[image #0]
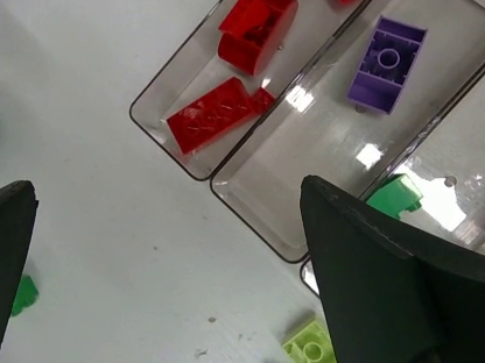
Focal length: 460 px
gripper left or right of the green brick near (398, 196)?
left
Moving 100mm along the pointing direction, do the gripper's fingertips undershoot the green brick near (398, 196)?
No
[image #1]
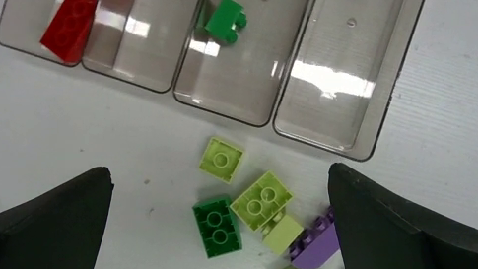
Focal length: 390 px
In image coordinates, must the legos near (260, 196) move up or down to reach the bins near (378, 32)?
up
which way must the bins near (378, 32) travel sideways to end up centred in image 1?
left
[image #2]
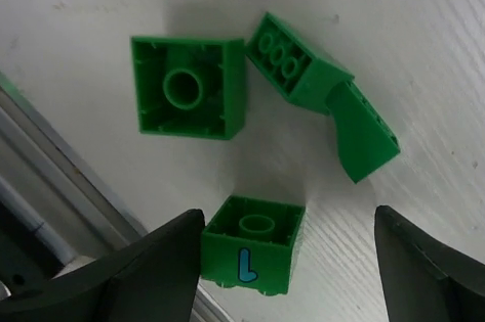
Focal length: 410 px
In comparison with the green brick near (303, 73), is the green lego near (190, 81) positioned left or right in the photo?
left
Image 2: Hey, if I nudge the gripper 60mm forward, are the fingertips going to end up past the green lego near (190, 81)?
Yes
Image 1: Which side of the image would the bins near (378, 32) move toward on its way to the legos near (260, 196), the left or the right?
left
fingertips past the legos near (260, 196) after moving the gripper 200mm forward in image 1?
Yes
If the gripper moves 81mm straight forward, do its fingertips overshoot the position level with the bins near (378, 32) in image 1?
No
